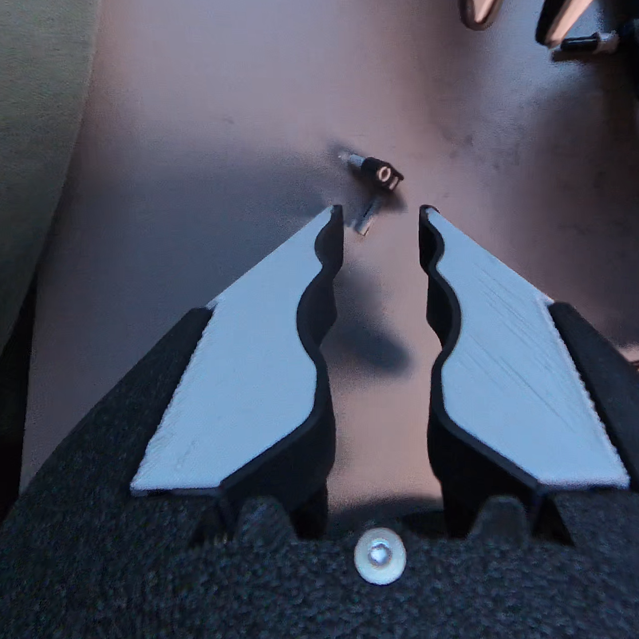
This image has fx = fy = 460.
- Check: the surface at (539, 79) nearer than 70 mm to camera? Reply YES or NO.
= NO.
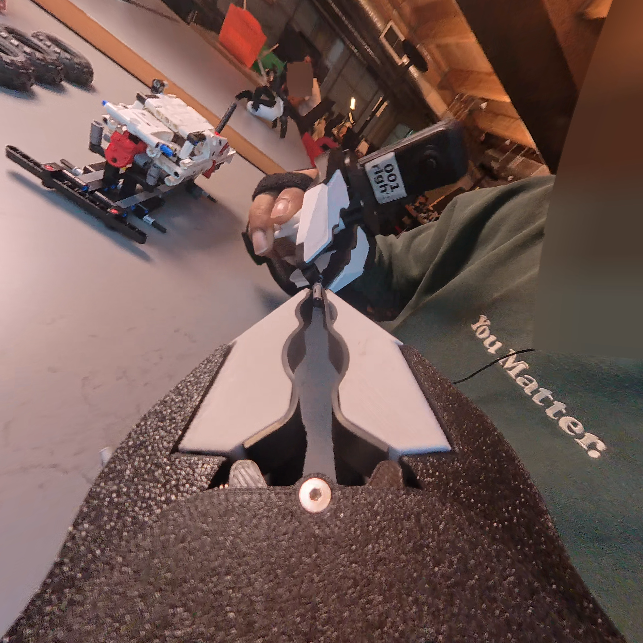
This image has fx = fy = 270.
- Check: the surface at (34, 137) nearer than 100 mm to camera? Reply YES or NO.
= NO.
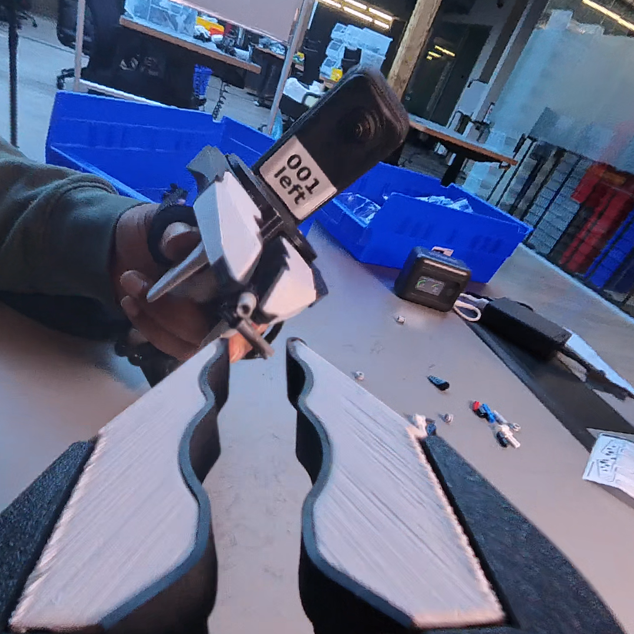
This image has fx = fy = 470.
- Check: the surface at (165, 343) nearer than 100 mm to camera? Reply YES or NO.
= NO.
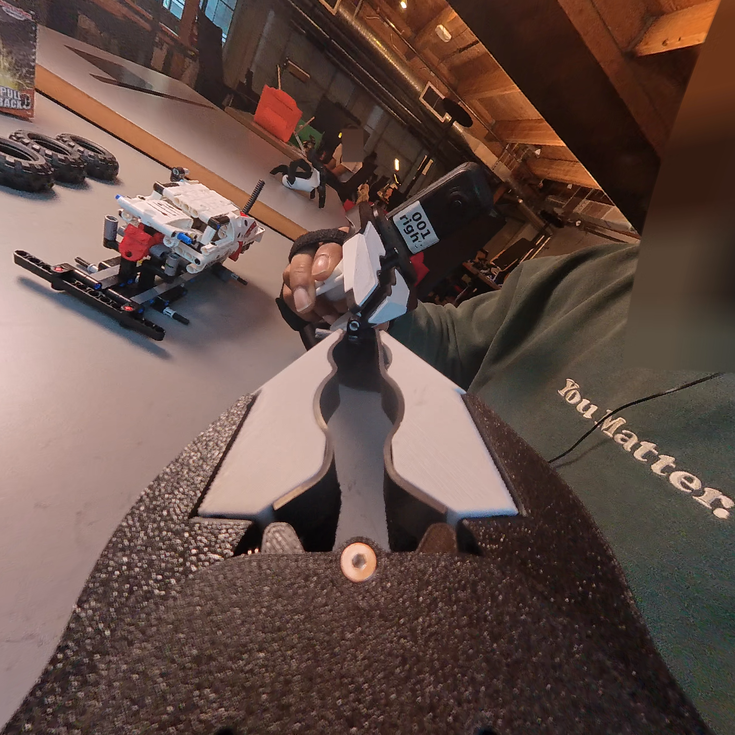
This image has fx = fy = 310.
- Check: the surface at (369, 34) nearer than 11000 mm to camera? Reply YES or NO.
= YES.
